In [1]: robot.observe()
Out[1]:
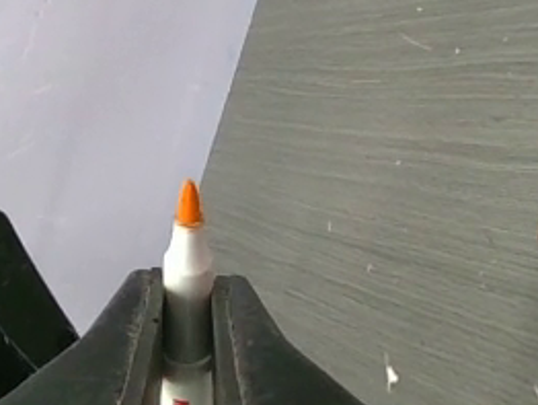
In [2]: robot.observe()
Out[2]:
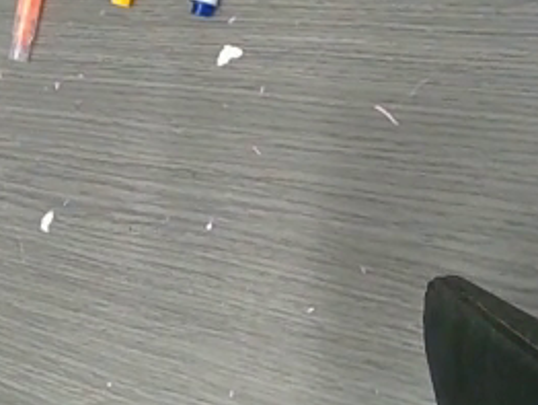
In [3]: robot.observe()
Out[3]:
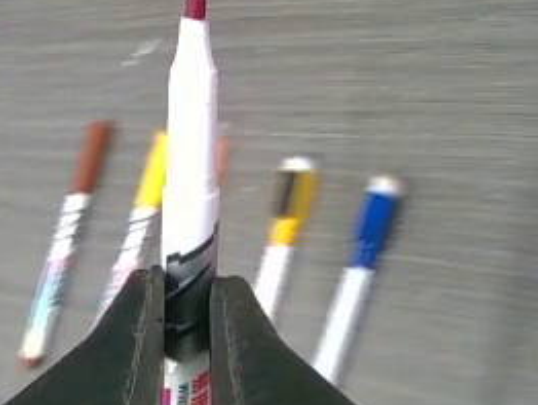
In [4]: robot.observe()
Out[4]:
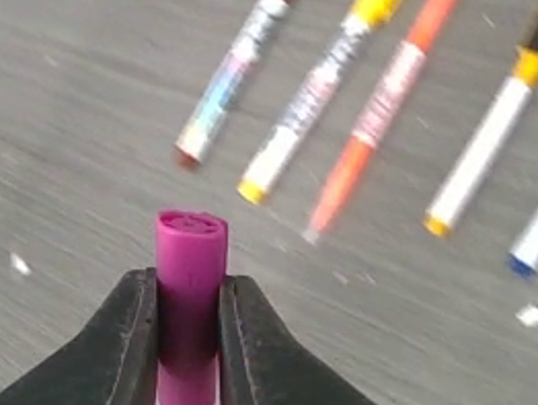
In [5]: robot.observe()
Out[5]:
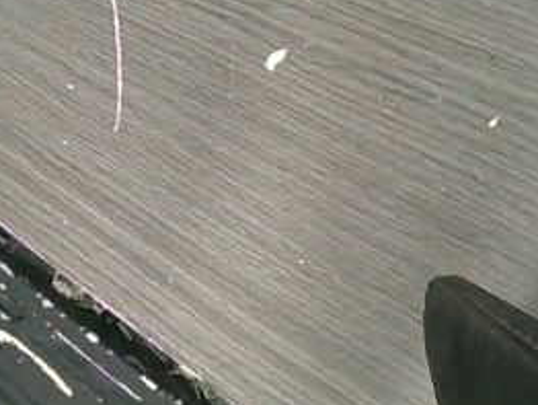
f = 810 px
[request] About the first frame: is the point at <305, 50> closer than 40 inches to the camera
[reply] yes
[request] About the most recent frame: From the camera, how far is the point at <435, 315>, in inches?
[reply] 5.8 inches
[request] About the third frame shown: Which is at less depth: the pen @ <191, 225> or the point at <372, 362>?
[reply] the pen @ <191, 225>
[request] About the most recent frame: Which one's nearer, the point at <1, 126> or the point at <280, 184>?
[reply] the point at <280, 184>
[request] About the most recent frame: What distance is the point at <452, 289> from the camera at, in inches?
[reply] 5.4 inches
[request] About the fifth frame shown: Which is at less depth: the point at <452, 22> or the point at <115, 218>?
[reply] the point at <452, 22>
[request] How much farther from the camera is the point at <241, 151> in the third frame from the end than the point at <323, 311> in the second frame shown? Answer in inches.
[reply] 4.8 inches
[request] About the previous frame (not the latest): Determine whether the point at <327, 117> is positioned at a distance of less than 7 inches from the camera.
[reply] no
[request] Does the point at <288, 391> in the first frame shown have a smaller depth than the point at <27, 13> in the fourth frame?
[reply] yes
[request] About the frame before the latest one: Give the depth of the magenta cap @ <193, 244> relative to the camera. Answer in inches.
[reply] 5.2 inches
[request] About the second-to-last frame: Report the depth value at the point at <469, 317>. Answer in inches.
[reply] 13.2 inches
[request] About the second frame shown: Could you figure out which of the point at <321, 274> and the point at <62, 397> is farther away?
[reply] the point at <62, 397>
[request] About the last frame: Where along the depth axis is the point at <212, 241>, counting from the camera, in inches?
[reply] 11.7 inches
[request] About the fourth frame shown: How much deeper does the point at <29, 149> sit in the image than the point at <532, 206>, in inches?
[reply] 5.5 inches
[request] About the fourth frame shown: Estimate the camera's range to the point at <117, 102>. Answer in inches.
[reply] 17.9 inches
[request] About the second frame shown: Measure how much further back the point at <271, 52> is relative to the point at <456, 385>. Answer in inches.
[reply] 6.0 inches
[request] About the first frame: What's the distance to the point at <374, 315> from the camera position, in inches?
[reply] 18.6 inches
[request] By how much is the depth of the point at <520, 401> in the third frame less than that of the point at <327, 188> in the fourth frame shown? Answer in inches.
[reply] 2.7 inches
